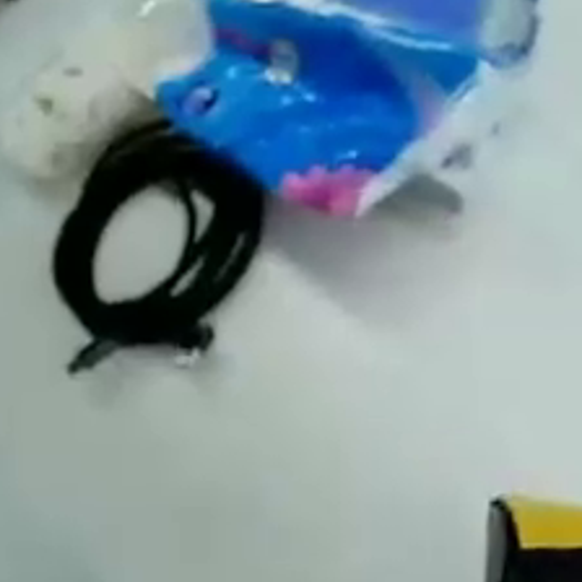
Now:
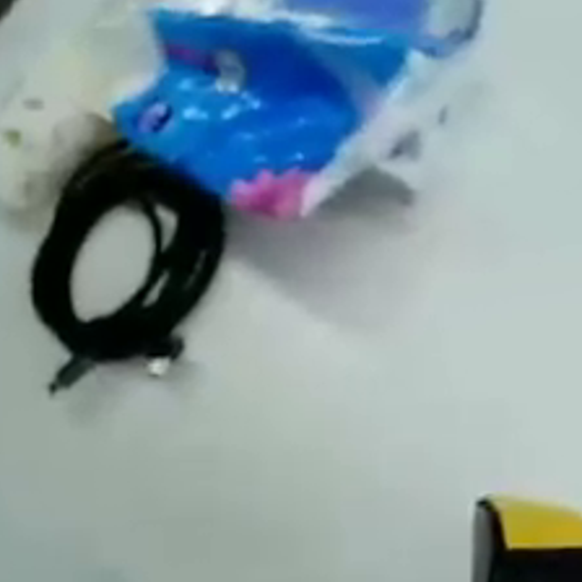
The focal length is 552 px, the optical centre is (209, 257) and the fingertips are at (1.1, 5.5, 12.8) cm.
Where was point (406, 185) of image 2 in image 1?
[457, 194]
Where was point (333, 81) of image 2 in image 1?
[393, 81]
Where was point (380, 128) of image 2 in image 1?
[442, 135]
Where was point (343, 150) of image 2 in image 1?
[404, 154]
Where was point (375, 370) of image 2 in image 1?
[407, 374]
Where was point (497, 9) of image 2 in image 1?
[551, 27]
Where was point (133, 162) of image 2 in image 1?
[173, 144]
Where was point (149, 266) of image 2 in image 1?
[181, 252]
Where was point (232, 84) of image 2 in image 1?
[284, 74]
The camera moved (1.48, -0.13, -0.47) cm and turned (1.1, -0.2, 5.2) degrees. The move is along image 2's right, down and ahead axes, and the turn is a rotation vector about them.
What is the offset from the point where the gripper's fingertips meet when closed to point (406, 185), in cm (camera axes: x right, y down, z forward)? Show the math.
Match in image 1: (457, 194)
Lens distortion: too large to triangulate
Depth by eye: about 17.7 cm
Right of the camera: about 6.6 cm
Down from the camera: about -2.4 cm
From the fingertips = (right, down, depth) - fingertips = (6.6, -2.4, 17.7) - (1.1, 5.5, 12.8) = (5.5, -7.9, 4.9) cm
If I closed now, would that point be between the fingertips? no
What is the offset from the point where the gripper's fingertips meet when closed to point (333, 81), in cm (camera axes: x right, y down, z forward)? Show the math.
Match in image 1: (393, 81)
Lens distortion: too large to triangulate
Depth by eye: about 17.5 cm
Right of the camera: about 4.2 cm
Down from the camera: about -5.9 cm
From the fingertips = (right, down, depth) - fingertips = (4.2, -5.9, 17.5) - (1.1, 5.5, 12.8) = (3.1, -11.4, 4.7) cm
If I closed now, would that point be between the fingertips? no
